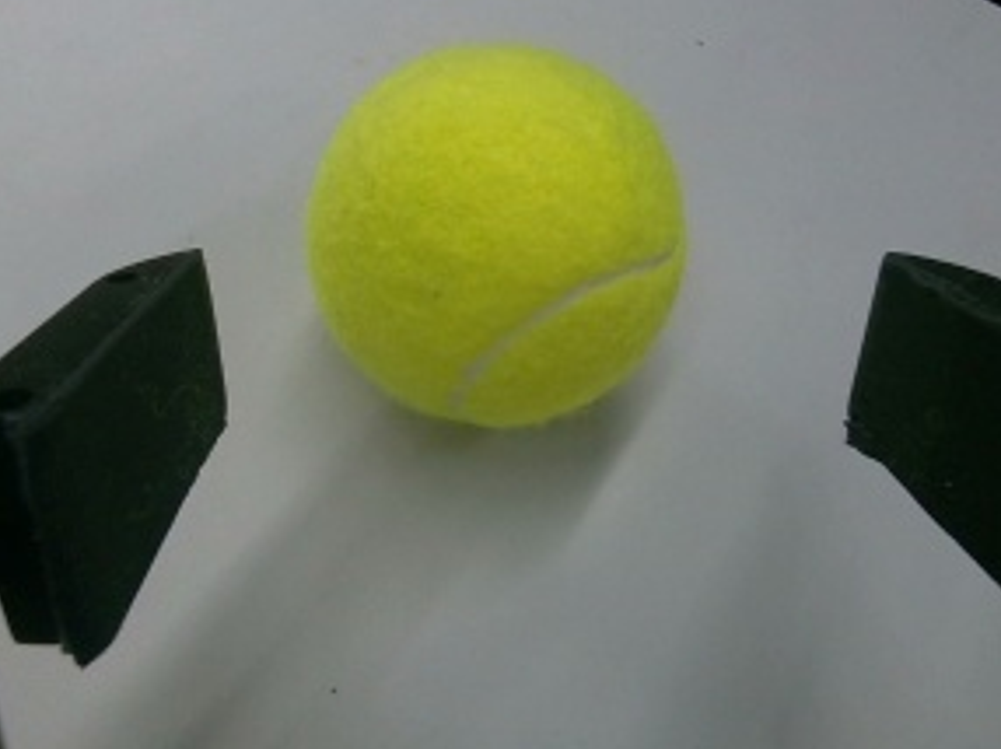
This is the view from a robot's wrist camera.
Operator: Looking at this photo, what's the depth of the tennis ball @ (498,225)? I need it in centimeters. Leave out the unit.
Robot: 10.7
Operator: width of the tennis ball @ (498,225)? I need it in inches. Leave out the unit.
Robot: 2.4
